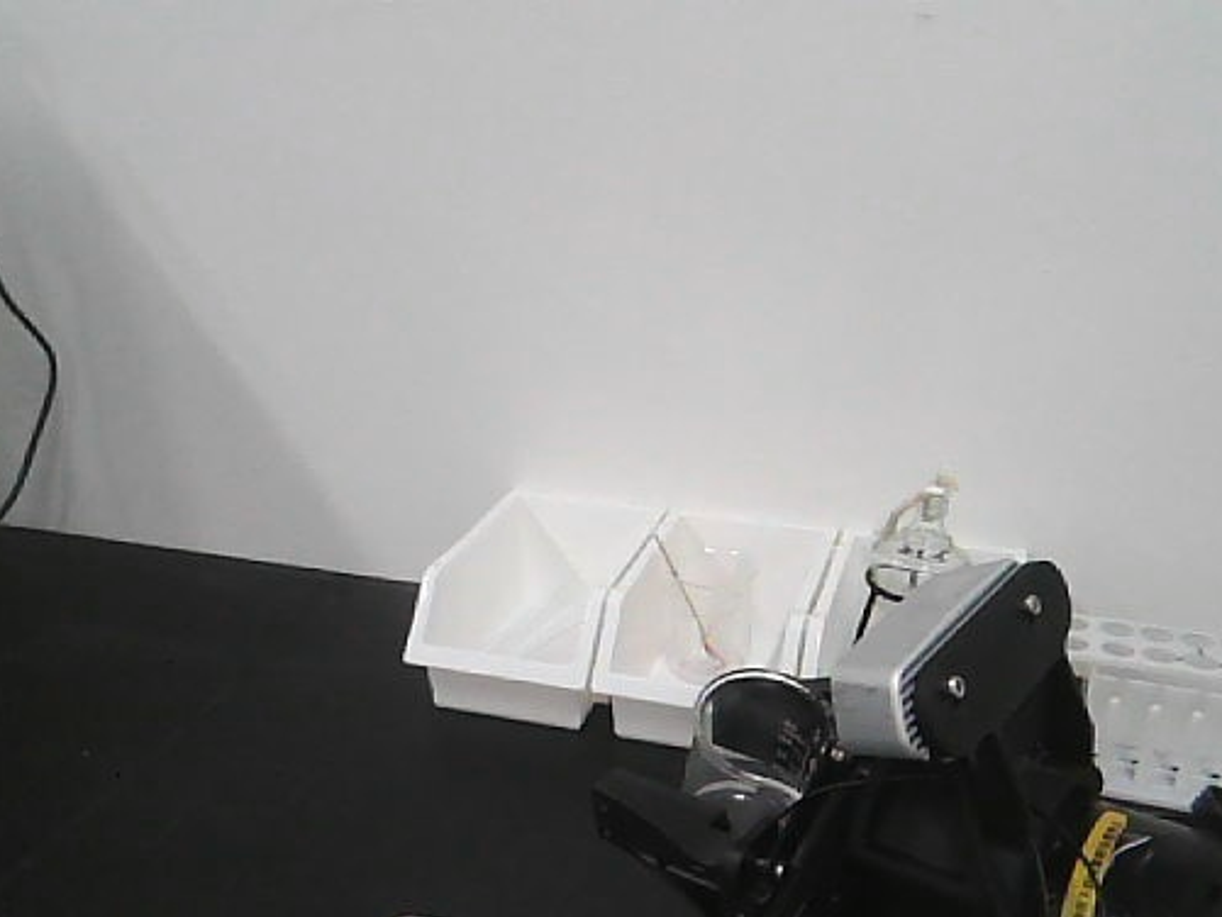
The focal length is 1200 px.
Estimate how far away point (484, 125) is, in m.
1.025
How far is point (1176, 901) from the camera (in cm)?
29.4
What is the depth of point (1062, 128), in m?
0.894
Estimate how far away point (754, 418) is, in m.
1.050
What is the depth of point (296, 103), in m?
1.070
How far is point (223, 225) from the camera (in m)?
1.140
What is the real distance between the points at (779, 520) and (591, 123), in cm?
37.2
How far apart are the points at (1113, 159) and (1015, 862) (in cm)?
74.6
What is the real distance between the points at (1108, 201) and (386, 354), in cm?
64.2
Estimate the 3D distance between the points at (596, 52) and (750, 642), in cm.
51.0
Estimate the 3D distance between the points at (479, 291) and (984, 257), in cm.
43.9
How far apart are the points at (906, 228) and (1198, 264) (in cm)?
21.9
